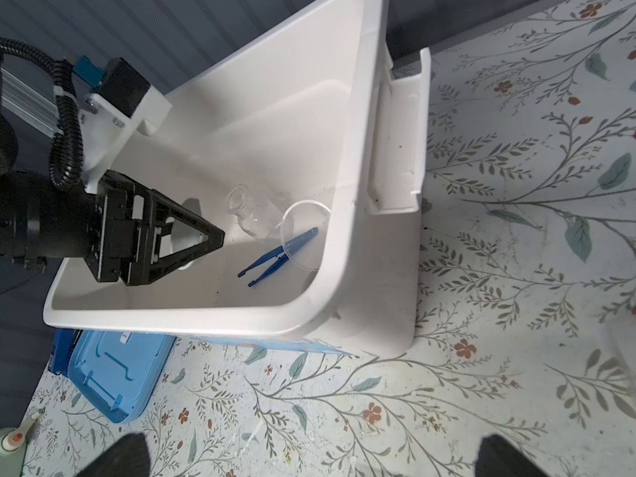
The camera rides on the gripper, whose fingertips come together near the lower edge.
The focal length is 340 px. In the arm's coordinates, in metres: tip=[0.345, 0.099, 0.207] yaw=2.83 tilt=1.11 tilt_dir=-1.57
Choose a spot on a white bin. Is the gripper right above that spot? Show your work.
White bin: at (298, 122)
Going straight down, the gripper lands at: (457, 470)
Gap right in the image: about -0.068 m
Gap up in the image: about 0.283 m
Image right, in the arm's axes = (cos(yaw), sin(yaw)) = (cos(2.83), sin(2.83)) = (-0.952, 0.307)
Image up, in the arm's axes = (-sin(yaw), cos(yaw)) = (-0.307, -0.952)
Move = gap right * image right + gap up * image up = -0.068 * (-0.952, 0.307) + 0.283 * (-0.307, -0.952) = (-0.022, -0.290) m
New position = tip + move = (0.345, 0.099) + (-0.022, -0.290) = (0.323, -0.191) m
Length of the move = sqrt((-0.022)^2 + (-0.290)^2) = 0.291 m
Lined up (within 0.02 m)? 0.291 >= 0.02, so no
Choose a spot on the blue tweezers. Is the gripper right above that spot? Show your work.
Blue tweezers: at (302, 239)
Going straight down, the gripper lands at: (457, 470)
Gap right in the image: about -0.124 m
Gap up in the image: about 0.224 m
Image right, in the arm's axes = (cos(yaw), sin(yaw)) = (cos(2.83), sin(2.83)) = (-0.952, 0.307)
Image up, in the arm's axes = (-sin(yaw), cos(yaw)) = (-0.307, -0.952)
Move = gap right * image right + gap up * image up = -0.124 * (-0.952, 0.307) + 0.224 * (-0.307, -0.952) = (0.049, -0.251) m
New position = tip + move = (0.345, 0.099) + (0.049, -0.251) = (0.394, -0.152) m
Length of the move = sqrt(0.049^2 + (-0.251)^2) = 0.256 m
Lined up (within 0.02 m)? 0.256 >= 0.02, so no
